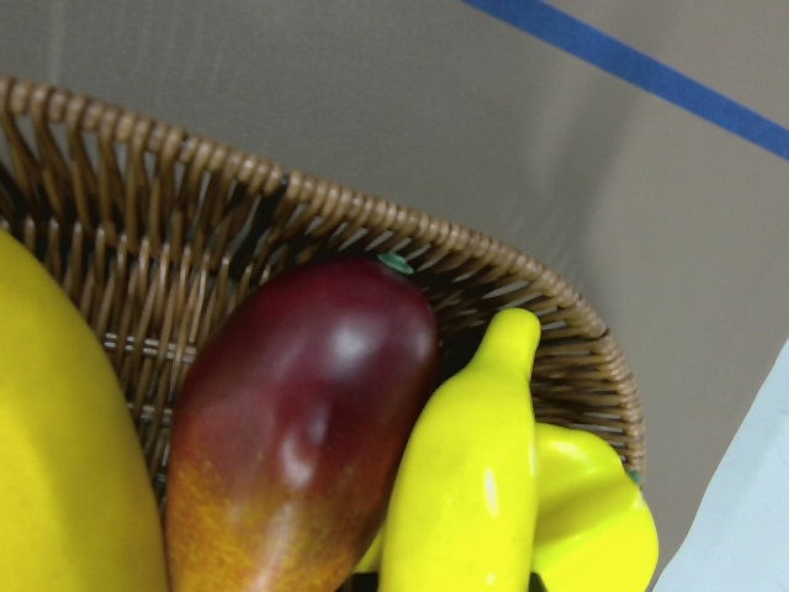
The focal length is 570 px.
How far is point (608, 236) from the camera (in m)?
0.225
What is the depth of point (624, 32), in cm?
19.9
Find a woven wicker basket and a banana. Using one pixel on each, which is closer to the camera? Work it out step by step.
Woven wicker basket: at (157, 222), depth: about 16.7 cm
Banana: at (461, 517), depth: about 12.5 cm
Compare the depths: 12.5 < 16.7
Closer to the camera: banana
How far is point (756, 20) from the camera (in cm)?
21.1
